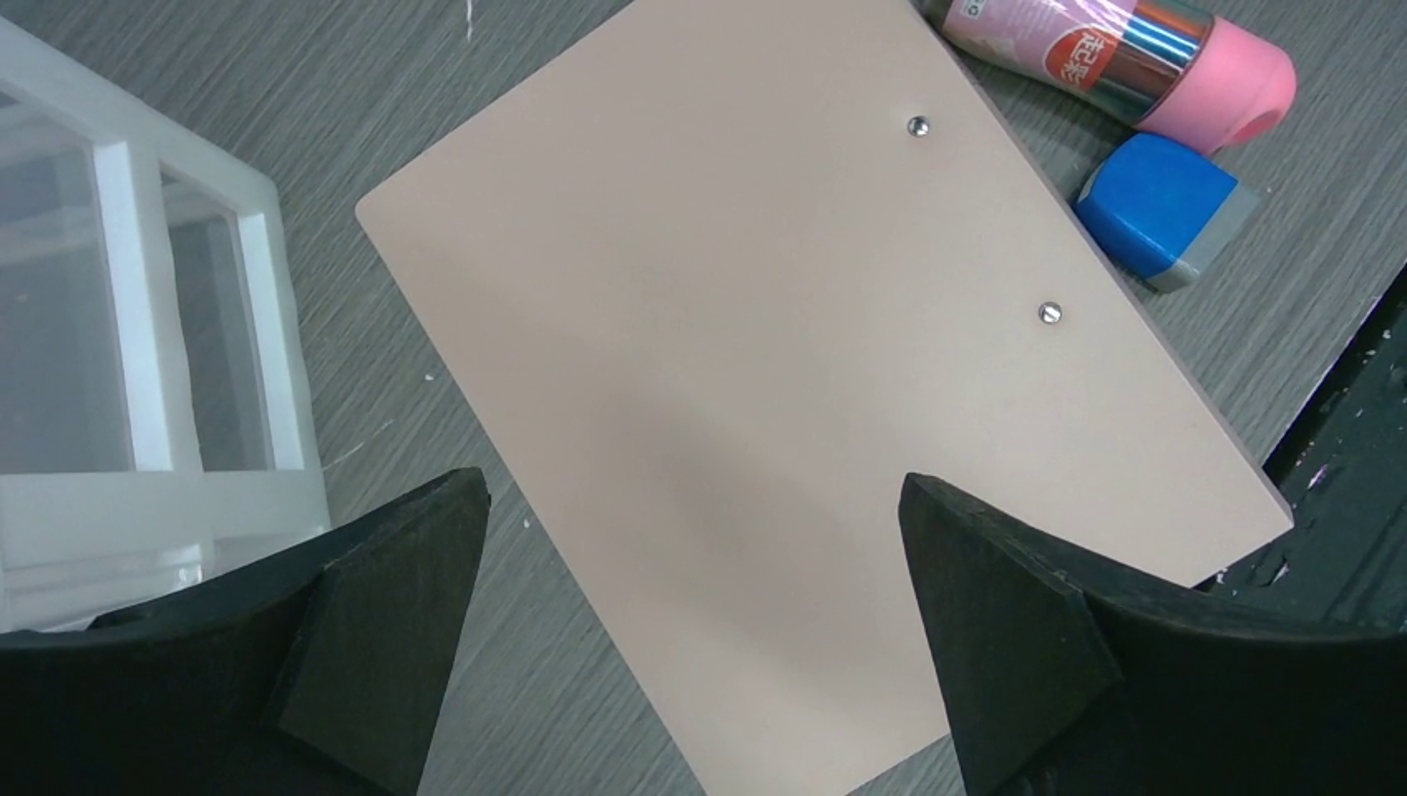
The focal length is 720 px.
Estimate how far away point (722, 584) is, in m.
0.281
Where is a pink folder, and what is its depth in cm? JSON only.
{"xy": [730, 277], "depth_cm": 28.8}
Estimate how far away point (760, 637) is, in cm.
27.9
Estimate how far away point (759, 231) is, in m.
0.285
